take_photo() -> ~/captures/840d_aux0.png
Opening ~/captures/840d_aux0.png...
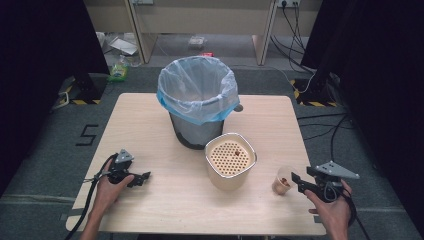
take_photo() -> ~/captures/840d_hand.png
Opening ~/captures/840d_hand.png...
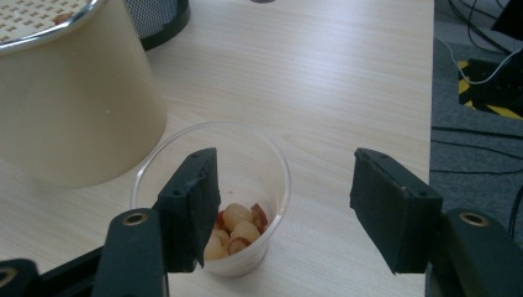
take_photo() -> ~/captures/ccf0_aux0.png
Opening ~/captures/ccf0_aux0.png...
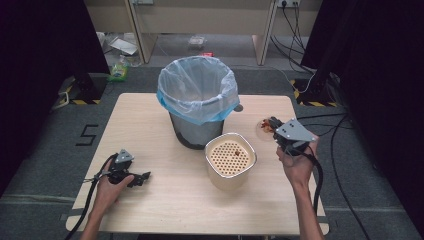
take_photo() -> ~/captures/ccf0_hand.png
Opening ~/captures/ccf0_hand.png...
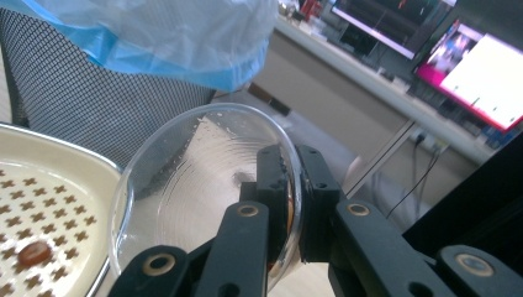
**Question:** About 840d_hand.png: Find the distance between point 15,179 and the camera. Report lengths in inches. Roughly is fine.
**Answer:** Somewhere near 9 inches.

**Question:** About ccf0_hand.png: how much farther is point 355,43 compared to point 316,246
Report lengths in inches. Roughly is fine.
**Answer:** 65 inches more distance.

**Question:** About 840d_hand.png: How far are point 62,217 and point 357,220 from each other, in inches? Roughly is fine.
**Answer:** approx 9 inches

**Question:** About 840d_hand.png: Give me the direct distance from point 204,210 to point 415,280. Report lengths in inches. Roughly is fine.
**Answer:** roughly 7 inches

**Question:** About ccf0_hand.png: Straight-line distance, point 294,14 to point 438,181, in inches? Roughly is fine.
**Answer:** It comes to 48 inches.

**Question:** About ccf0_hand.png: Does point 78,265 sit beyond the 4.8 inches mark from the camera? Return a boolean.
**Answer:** True

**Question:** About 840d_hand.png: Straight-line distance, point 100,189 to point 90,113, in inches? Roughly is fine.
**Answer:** Roughly 3 inches in a straight line.

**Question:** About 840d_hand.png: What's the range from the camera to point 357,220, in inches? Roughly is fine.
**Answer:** About 8 inches from the camera.

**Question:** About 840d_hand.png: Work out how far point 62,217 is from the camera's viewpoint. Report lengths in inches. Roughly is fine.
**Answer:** Close to 9 inches.

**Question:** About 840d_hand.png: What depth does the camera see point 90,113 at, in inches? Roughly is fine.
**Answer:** Looks like 7 inches.

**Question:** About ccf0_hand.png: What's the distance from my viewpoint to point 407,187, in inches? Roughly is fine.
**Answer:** 59 inches.

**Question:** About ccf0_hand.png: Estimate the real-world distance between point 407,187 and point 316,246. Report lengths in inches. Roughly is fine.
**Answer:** Around 64 inches.

